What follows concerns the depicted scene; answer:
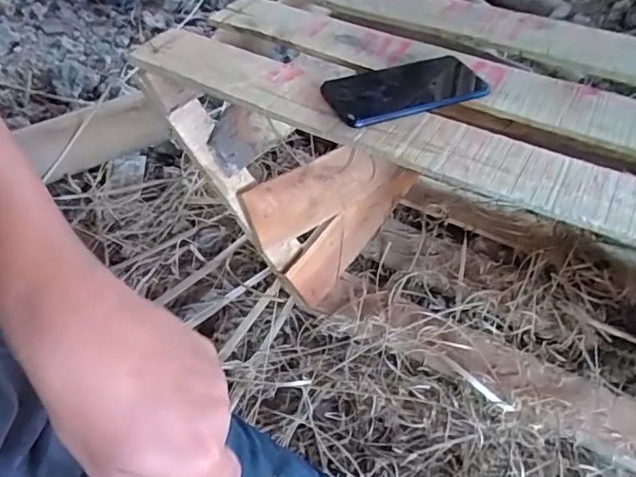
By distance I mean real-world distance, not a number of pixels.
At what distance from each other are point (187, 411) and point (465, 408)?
455 millimetres

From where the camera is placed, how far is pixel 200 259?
2.511 ft

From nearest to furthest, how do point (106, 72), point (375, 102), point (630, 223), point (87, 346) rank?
1. point (87, 346)
2. point (630, 223)
3. point (375, 102)
4. point (106, 72)

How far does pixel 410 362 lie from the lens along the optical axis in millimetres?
662

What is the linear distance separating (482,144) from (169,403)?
0.35m

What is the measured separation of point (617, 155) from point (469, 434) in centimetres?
34.6

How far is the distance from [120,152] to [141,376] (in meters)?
0.74

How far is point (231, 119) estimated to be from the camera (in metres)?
0.63

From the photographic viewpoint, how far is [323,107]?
1.669ft

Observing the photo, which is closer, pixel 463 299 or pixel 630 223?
pixel 630 223

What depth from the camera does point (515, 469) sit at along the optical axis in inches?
23.30

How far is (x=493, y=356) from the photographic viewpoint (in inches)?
25.67

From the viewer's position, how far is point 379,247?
0.77 metres

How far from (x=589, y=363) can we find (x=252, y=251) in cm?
47.2

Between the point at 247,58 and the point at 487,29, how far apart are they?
0.950 feet

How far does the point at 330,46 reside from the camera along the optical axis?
0.59 meters

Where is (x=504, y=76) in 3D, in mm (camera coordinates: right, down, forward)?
(194, -169, 547)

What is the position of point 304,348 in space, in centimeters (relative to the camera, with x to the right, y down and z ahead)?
(-1.7, 14.1, 67.4)

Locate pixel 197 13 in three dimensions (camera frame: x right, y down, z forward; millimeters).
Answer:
(-283, -527, 1228)

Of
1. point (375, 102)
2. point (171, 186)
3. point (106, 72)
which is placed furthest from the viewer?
point (106, 72)

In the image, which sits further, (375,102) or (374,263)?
(374,263)

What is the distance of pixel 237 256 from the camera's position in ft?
2.56

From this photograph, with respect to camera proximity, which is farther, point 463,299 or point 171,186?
point 171,186
